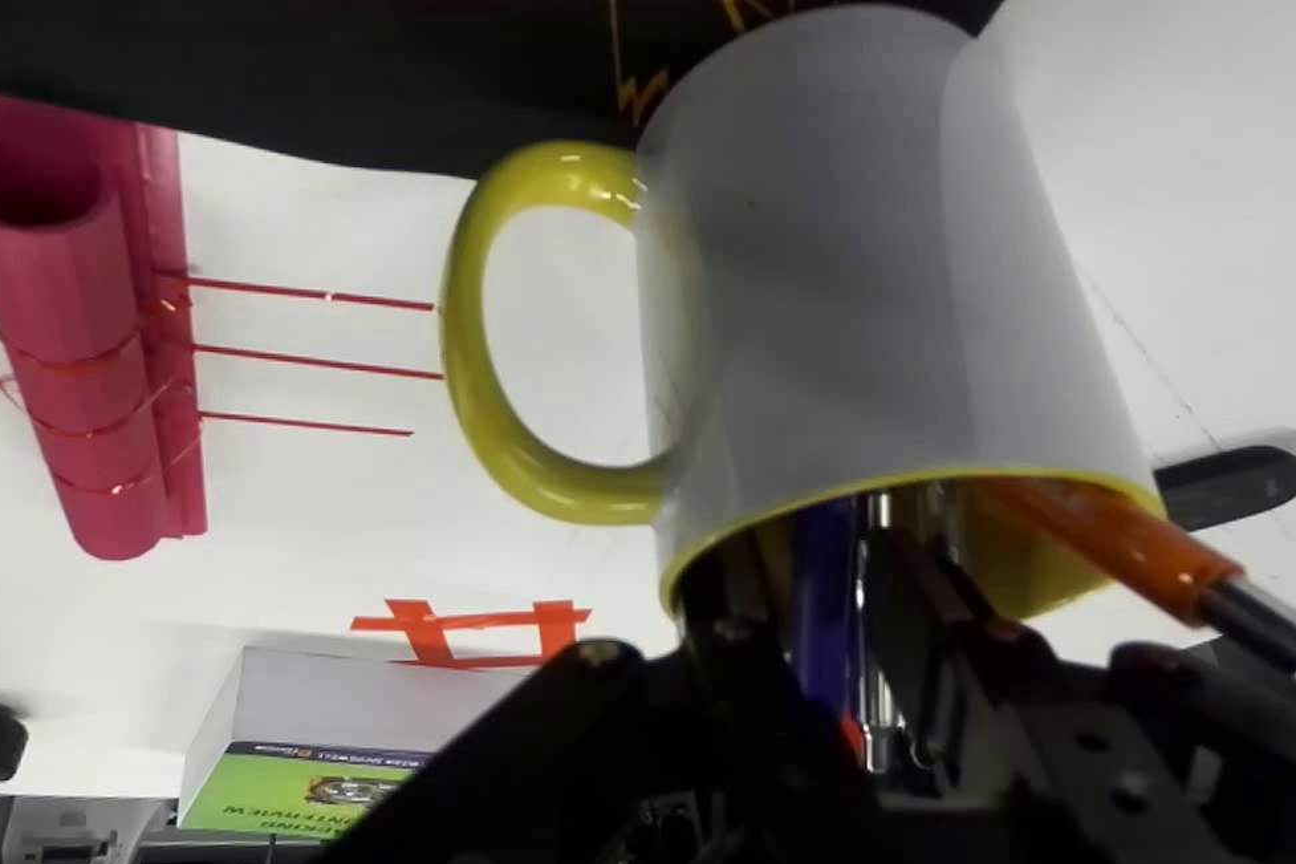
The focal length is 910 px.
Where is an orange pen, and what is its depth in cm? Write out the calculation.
Pixel: (1125, 544)
Edge pixels: (1135, 592), (1174, 524)
Size in pixels = sqrt((1174 - 1135)**2 + (592 - 524)**2) = 78 px
Real size ~ 1.0 cm
Depth = focal length * real size / size in pixels = 910 * 1.0 / 78 = 11.7 cm
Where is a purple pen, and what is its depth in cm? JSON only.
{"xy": [823, 583], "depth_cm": 15.4}
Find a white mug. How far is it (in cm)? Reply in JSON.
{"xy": [833, 266], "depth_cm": 13.9}
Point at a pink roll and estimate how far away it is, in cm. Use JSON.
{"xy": [73, 333], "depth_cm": 19.5}
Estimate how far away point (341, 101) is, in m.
0.174
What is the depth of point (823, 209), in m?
0.144
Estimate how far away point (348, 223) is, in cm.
20.6
